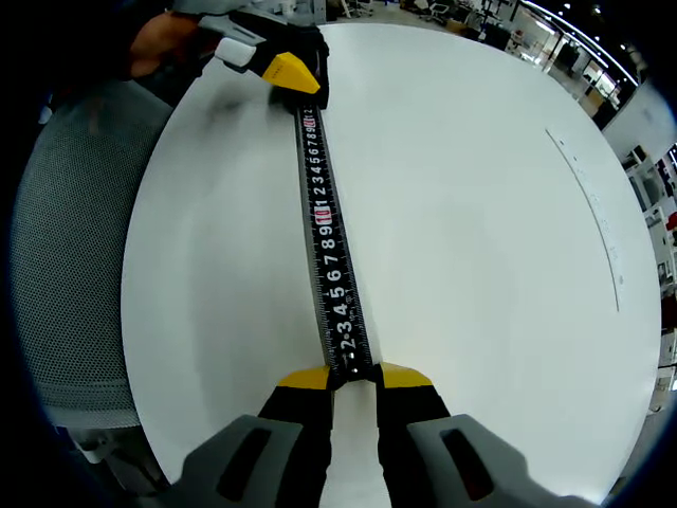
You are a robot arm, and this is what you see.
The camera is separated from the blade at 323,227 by 13.3 centimeters.
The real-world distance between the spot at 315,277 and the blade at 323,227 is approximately 3.1 centimeters.
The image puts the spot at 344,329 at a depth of 11.6 centimeters.
